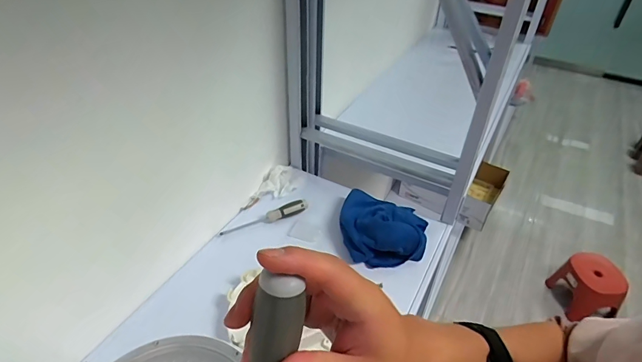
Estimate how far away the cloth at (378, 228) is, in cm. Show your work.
Edge pixels: (339, 225), (427, 225)
Actual size across the view ≈ 17.4 cm
Size in pixels = 427 - 339 = 88 px
Focal length ≈ 400 px
Distance = focal length × actual size / size in pixels = 400 × 17.4 / 88 = 79.1 cm
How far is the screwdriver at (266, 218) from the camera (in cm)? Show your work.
Edge pixels: (218, 235), (307, 202)
Actual size across the view ≈ 19.5 cm
Size in pixels = √((307 - 218)² + (235 - 202)²) = 95 px
Distance = focal length × actual size / size in pixels = 400 × 19.5 / 95 = 82.1 cm
